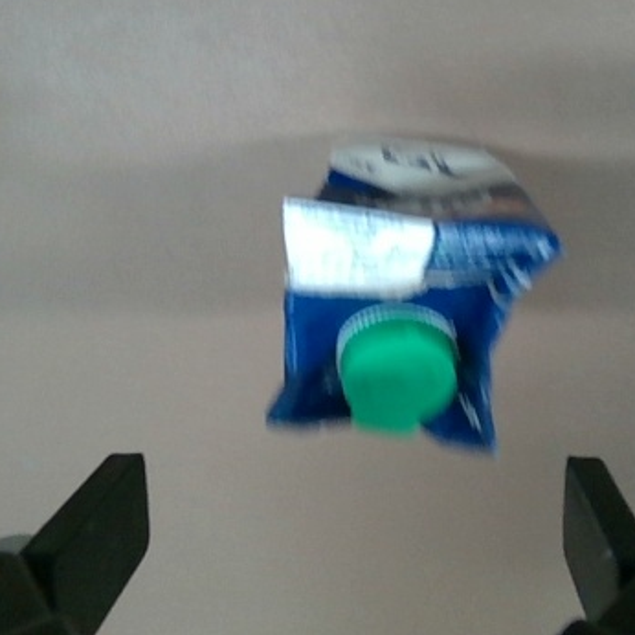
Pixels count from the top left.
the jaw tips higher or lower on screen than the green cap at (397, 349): Lower.
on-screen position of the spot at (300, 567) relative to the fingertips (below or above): Below.
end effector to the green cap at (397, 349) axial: 1.8 cm.
